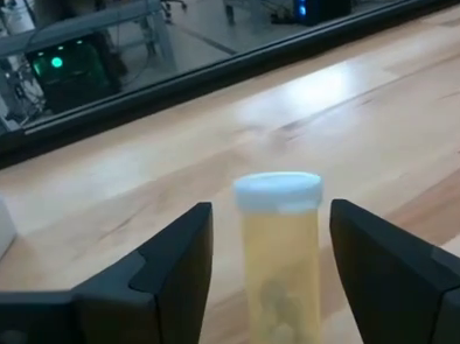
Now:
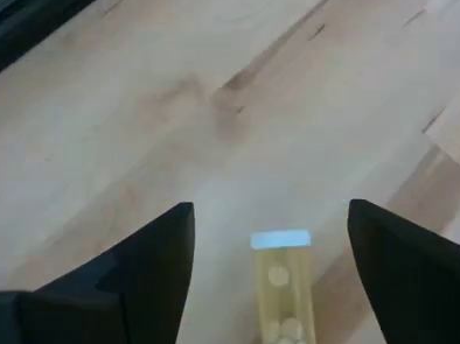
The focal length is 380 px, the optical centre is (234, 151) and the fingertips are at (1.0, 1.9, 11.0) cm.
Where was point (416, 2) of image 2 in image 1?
[451, 89]
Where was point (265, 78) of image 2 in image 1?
[316, 124]
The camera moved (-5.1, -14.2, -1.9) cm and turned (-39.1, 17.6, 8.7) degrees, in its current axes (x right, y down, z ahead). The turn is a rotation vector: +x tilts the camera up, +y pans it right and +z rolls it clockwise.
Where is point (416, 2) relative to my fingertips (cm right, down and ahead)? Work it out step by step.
Same point in image 1: (451, 89)
Lens distortion: small
With the camera's turn undone = (451, 89) rotated by (39.1, -17.6, -8.7) degrees = (337, -278)
Shift in y = -278 - 2 = -280 px
Pixels from centre = -278 - 151 = -429 px
Depth = (focal length · move down - pixels from centre · move ahead) / shift = (380 · (-14.2) - (-429) · (-1.9)) / (-280) = (-5396 - 815.1) / (-280) = -6211.1 / (-280) = 22.2 cm
Right of the camera = (x - centre x) · depth / focal length = (416 - 234) · 22.2 / 380 = 10.6 cm
Down from the camera = (y - centre y) · depth / focal length = (2 - 151) · 22.2 / 380 = -8.7 cm
Offset = (right, down, depth) - fingertips = (10.6, -8.7, 22.2) - (1.0, 1.9, 11.0) = (9.6, -10.6, 11.2) cm
Would closing now pinch that exact spot? no
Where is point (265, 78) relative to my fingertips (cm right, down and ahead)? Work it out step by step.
Same point in image 1: (316, 124)
Lens distortion: small
With the camera's turn undone = (316, 124) rotated by (39.1, -17.6, -8.7) degrees = (169, -211)
Shift in y = -211 - 78 = -289 px
Pixels from centre = -211 - 151 = -362 px
Depth = (focal length · move down - pixels from centre · move ahead) / shift = (380 · (-14.2) - (-362) · (-1.9)) / (-289) = (-5396 - 687.8) / (-289) = -6083.8 / (-289) = 21.1 cm
Right of the camera = (x - centre x) · depth / focal length = (265 - 234) · 21.1 / 380 = 1.7 cm
Down from the camera = (y - centre y) · depth / focal length = (78 - 151) · 21.1 / 380 = -4.1 cm
Offset = (right, down, depth) - fingertips = (1.7, -4.1, 21.1) - (1.0, 1.9, 11.0) = (0.7, -6.0, 10.1) cm
Would closing now pinch that exact spot? no
